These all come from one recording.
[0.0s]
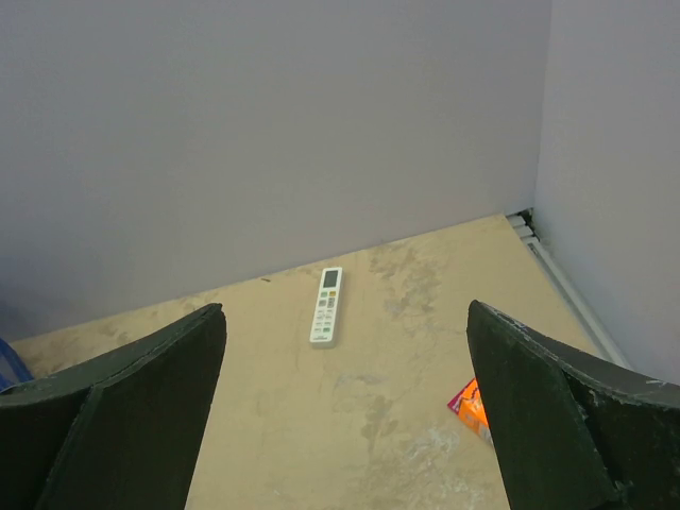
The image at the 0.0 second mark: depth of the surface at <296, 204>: 67.5 centimetres
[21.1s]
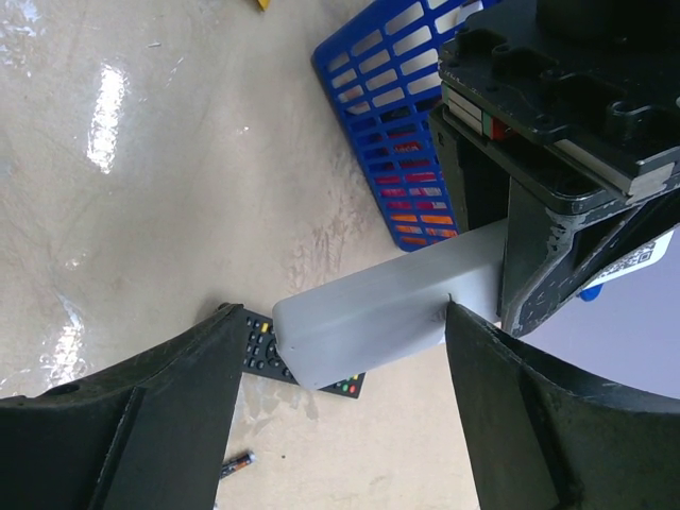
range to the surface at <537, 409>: 7.7 centimetres
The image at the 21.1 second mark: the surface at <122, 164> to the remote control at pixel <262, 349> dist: 17.1 centimetres
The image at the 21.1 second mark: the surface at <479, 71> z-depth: 11.2 centimetres
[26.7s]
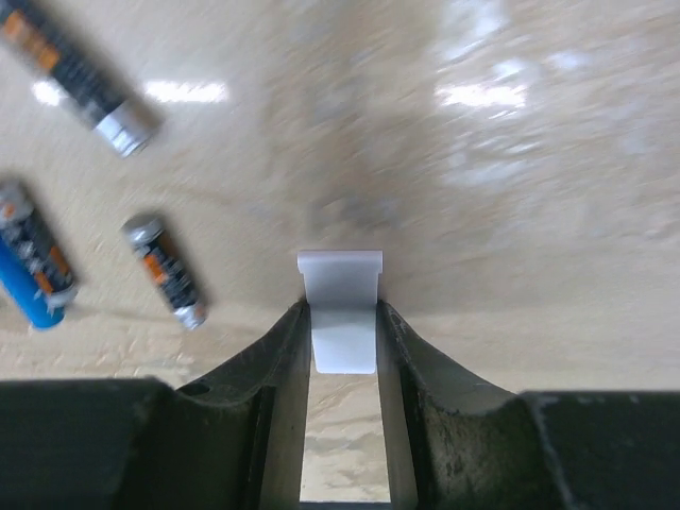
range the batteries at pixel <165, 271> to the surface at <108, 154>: 3.6 centimetres
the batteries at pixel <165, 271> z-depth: 12.6 centimetres
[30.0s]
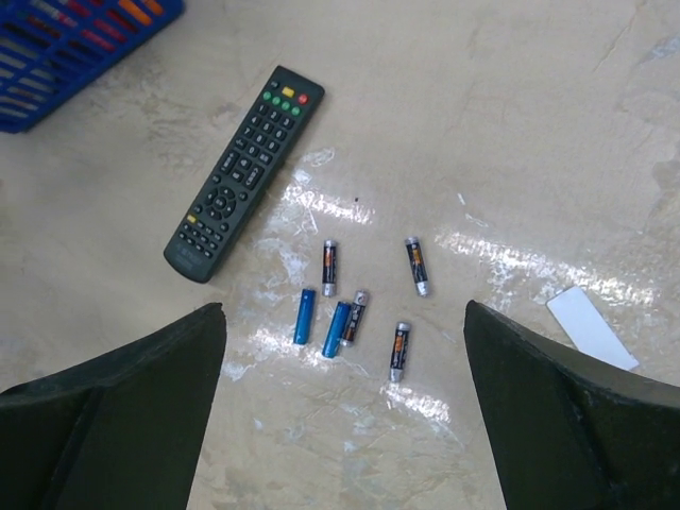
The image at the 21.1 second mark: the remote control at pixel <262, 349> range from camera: 33.8 centimetres
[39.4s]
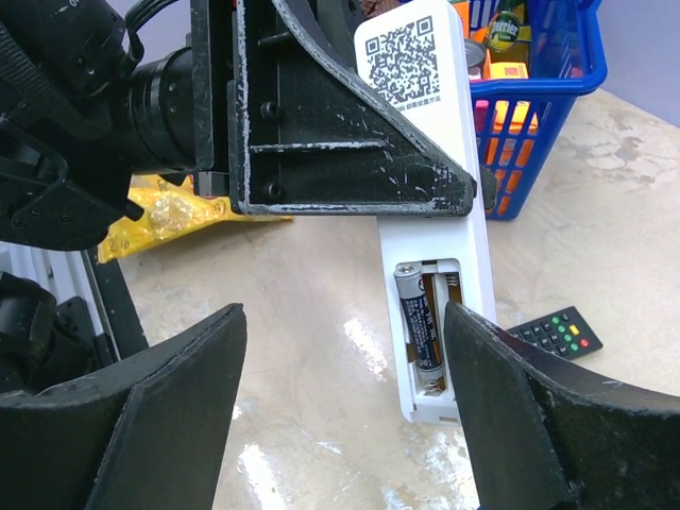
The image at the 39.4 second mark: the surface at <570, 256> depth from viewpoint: 45.5 centimetres
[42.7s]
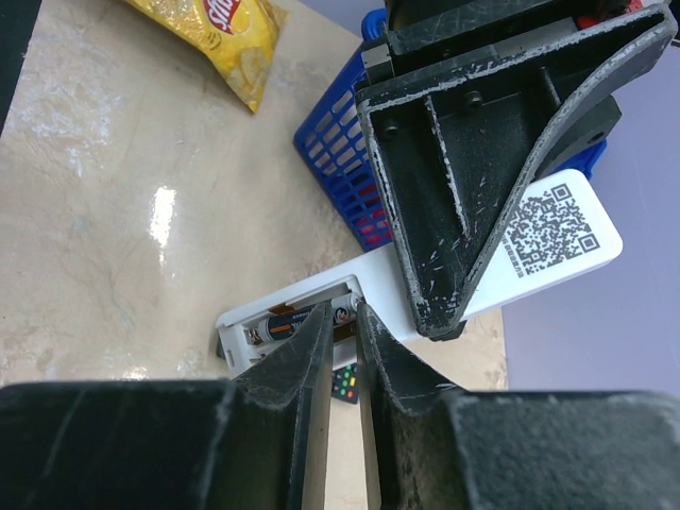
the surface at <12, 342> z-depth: 32.9 centimetres
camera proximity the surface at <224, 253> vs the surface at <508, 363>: The surface at <224, 253>
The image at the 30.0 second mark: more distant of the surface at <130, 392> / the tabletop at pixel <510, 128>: The tabletop at pixel <510, 128>
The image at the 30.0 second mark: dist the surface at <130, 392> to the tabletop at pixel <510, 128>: 28.9 centimetres
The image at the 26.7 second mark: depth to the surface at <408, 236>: 12.8 centimetres
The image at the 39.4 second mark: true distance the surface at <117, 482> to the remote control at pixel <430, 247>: 11.0 centimetres
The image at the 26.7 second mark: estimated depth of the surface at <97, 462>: 3.0 centimetres
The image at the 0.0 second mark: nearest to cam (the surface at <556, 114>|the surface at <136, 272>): The surface at <556, 114>
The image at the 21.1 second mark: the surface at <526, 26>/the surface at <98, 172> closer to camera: The surface at <526, 26>
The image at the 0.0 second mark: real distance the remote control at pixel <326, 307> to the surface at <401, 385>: 17.0 centimetres
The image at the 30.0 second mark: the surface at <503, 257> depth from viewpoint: 28.9 centimetres
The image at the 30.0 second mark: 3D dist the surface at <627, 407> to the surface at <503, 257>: 23.7 centimetres
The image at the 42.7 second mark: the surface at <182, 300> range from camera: 41.3 centimetres
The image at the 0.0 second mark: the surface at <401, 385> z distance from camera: 54.9 centimetres
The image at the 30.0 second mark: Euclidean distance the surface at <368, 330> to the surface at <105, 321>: 25.0 centimetres
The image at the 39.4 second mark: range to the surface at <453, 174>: 13.1 centimetres
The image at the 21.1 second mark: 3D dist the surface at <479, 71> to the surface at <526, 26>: 1.7 centimetres
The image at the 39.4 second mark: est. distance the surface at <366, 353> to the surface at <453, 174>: 32.2 centimetres
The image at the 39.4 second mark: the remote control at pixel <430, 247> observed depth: 14.5 centimetres
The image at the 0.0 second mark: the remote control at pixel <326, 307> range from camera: 64.9 centimetres
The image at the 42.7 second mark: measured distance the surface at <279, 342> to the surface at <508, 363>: 63.3 centimetres
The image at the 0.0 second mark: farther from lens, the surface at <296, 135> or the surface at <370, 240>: The surface at <370, 240>
